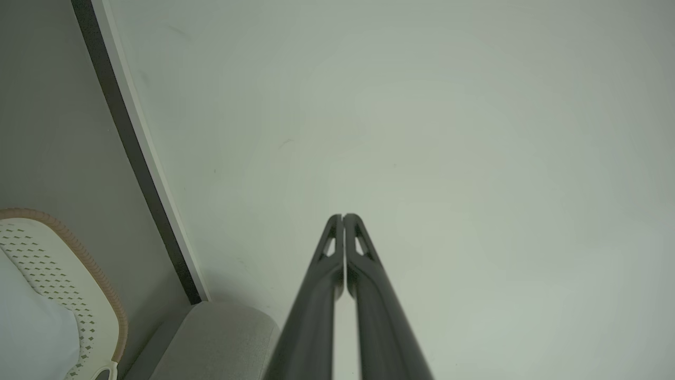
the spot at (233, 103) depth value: 20.8 inches.
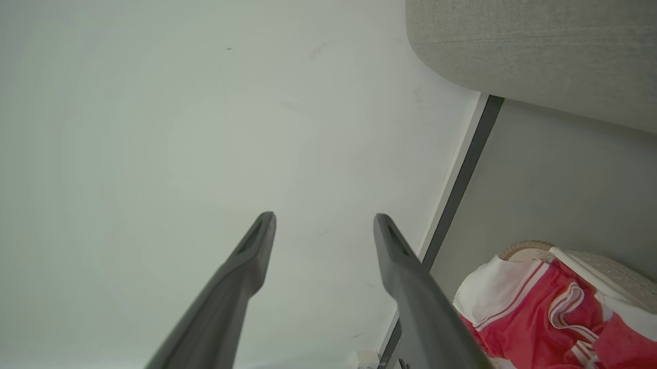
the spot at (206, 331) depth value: 2.4 inches.
